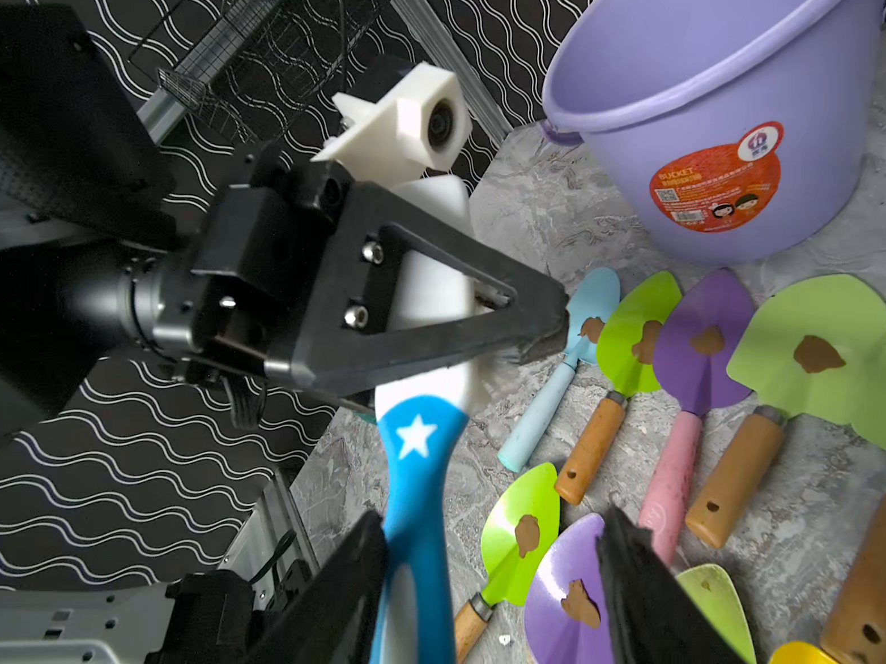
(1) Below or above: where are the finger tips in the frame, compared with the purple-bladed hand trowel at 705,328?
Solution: below
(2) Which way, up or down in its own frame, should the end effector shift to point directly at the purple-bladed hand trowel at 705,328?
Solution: down
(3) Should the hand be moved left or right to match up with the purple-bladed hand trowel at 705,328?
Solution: right
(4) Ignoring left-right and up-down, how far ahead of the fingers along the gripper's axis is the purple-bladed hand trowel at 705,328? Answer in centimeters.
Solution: 20.3 cm
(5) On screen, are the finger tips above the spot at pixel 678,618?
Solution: yes
